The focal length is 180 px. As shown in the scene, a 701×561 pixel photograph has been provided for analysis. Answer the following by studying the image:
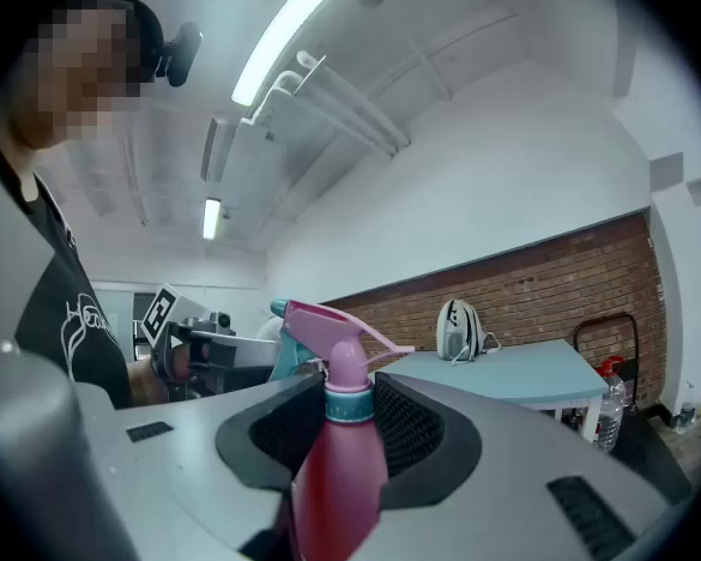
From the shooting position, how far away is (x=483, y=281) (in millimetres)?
1206

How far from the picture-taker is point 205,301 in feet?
10.08

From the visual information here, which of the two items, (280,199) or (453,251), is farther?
(280,199)

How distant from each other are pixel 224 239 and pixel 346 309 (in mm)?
3191

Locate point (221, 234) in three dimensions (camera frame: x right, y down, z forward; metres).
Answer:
(-2.678, -0.976, 3.247)

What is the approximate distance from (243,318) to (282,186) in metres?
2.75

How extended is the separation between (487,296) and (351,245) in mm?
1461

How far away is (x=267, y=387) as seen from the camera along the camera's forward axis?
7.4 centimetres

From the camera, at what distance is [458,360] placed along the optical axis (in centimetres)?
102.3

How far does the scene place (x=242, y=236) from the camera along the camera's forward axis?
346.8 cm

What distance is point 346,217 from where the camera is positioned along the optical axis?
7.148 ft

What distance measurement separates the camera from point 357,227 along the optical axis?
6.659 ft

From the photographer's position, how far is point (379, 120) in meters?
1.37

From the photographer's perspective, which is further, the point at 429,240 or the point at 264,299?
the point at 264,299

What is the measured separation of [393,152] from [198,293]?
4095 mm

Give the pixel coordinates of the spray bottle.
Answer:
[333,488]

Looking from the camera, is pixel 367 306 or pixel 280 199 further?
pixel 280 199

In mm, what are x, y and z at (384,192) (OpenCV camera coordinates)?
(351, -931, 1794)
